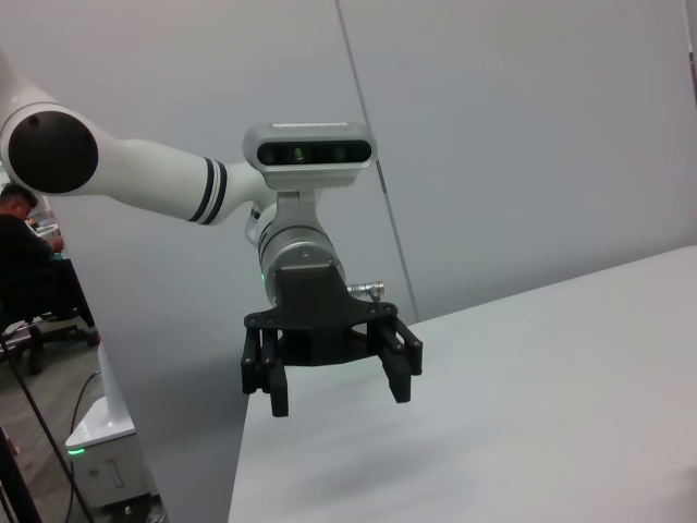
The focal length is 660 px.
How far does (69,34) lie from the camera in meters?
0.812

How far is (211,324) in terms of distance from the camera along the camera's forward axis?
886 mm

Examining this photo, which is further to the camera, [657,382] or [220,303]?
[220,303]

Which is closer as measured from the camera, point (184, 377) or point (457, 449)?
point (457, 449)

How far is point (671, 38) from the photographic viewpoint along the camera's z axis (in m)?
0.847

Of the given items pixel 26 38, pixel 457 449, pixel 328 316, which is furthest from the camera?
pixel 26 38

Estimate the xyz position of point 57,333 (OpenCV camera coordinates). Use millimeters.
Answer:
(-1813, 430, 4040)

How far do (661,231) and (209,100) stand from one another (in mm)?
625

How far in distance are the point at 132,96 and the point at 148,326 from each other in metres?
0.298

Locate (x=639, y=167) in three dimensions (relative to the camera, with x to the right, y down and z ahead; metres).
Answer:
(0.376, -0.127, 0.882)

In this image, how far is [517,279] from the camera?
0.913 meters

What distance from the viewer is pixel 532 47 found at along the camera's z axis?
84.5cm

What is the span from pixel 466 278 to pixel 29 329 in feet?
12.381

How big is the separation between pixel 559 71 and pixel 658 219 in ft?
0.797

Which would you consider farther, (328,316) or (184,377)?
(184,377)

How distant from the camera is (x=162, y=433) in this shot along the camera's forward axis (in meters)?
0.918

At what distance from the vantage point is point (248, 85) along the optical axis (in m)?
0.837

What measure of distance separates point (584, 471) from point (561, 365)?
0.573 feet

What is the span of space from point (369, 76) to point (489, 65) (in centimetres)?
15.4

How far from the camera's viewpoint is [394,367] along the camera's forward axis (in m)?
0.452

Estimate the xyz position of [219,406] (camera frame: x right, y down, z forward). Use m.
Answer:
(-0.188, 0.198, 0.913)

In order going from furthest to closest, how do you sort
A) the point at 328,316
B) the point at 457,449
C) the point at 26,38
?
the point at 26,38, the point at 457,449, the point at 328,316

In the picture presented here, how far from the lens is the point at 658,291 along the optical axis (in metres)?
0.750
